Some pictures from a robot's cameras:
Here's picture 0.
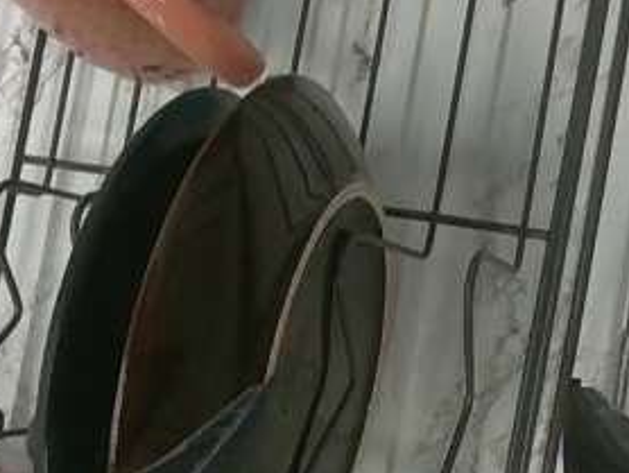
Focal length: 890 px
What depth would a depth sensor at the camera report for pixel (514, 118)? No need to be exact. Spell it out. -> thirty-one centimetres
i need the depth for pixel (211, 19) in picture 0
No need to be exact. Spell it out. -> twenty-seven centimetres
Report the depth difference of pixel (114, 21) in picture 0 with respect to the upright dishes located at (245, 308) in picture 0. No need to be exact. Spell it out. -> nine centimetres
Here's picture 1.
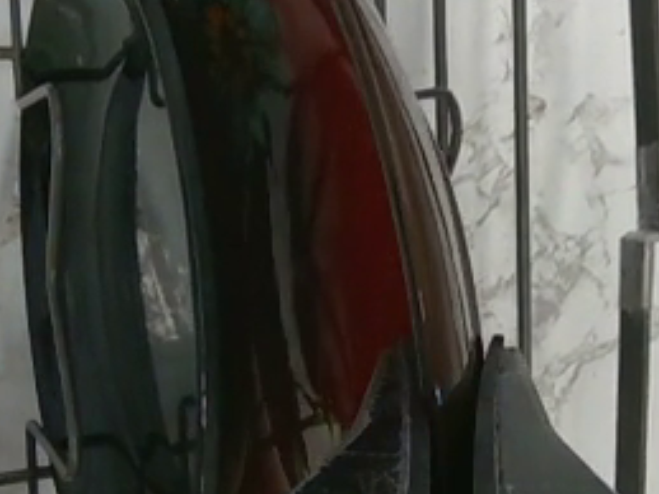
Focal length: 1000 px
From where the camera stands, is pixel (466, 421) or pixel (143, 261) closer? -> pixel (466, 421)
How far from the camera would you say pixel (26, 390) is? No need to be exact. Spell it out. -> twenty-nine centimetres
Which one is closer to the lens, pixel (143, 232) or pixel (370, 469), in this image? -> pixel (370, 469)
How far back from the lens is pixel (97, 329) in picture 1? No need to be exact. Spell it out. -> twenty-three centimetres
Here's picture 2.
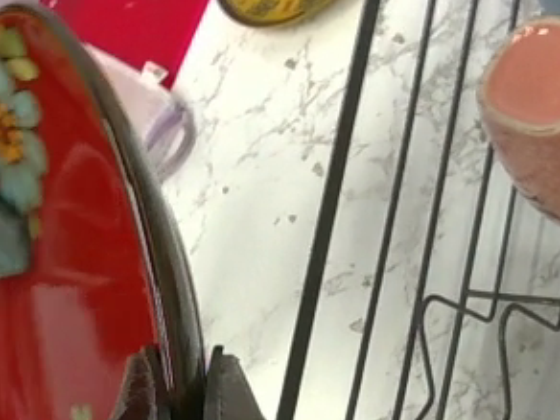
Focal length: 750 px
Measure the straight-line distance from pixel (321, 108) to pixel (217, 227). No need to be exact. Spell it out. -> ten centimetres
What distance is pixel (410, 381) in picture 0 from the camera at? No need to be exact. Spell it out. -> thirty-one centimetres
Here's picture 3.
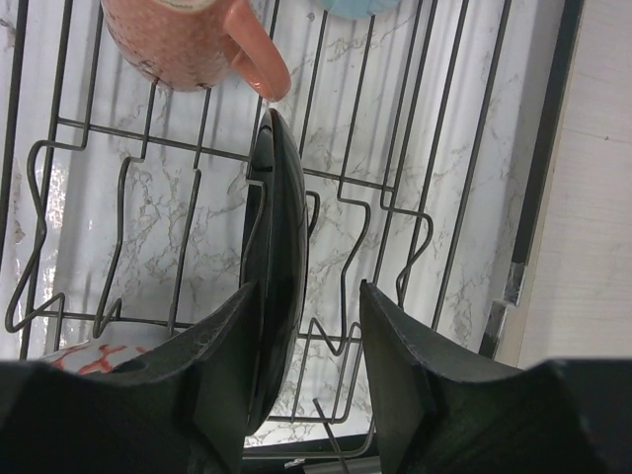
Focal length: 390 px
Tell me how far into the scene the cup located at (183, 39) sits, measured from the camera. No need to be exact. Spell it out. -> fifteen centimetres
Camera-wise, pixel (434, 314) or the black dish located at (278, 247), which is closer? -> the black dish located at (278, 247)
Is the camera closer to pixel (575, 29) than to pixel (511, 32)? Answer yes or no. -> yes
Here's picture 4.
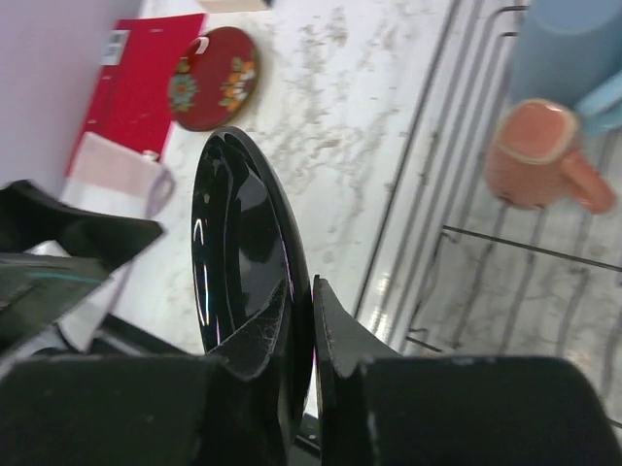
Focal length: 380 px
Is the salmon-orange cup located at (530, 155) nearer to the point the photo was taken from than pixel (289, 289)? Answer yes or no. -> no
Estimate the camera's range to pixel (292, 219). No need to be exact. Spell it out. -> thirteen centimetres
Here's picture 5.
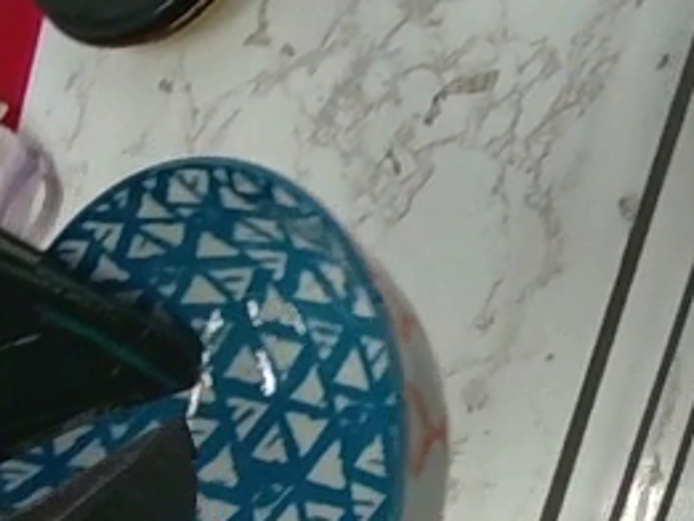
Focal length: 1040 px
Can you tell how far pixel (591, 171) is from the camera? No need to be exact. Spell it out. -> forty-one centimetres
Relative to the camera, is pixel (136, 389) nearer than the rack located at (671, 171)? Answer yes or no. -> yes
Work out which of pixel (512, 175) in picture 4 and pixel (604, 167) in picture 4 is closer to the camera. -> pixel (512, 175) in picture 4
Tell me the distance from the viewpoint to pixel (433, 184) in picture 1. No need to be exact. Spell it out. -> thirteen centimetres
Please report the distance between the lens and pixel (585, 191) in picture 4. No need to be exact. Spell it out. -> twenty-five centimetres
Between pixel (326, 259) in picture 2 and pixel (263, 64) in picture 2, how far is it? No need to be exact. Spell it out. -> sixteen centimetres
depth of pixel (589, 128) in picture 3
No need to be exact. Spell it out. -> twenty-five centimetres
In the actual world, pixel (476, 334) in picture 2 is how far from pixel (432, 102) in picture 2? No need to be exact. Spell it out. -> thirteen centimetres
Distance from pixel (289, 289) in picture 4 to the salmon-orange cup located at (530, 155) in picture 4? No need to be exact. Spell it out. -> twenty centimetres
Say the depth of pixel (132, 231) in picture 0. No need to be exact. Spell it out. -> twenty centimetres
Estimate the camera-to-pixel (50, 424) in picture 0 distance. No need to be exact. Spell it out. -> nineteen centimetres
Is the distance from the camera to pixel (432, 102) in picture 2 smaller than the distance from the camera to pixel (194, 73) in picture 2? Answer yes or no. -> yes
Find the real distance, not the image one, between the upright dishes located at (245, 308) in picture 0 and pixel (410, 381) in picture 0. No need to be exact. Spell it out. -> fourteen centimetres
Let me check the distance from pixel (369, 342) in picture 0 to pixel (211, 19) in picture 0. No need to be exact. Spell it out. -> eleven centimetres
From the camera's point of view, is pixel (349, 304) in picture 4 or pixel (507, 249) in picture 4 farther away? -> pixel (349, 304) in picture 4
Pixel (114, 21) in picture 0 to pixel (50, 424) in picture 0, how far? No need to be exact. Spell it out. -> fourteen centimetres
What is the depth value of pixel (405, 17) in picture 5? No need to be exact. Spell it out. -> forty-eight centimetres
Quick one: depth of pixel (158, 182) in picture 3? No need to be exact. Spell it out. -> twenty-four centimetres
